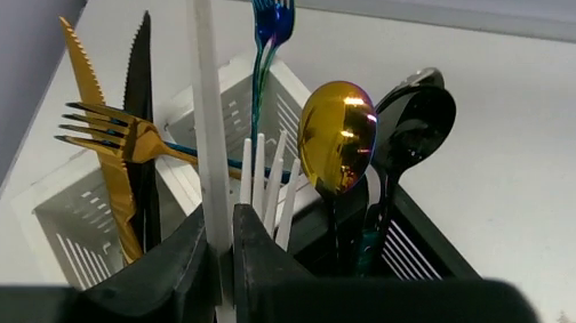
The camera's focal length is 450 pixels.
Lining my fingers up with the blue fork @ (270,7) takes a sideways move of 2.0 cm right.
The depth of the blue fork @ (270,7) is 25.9 cm.
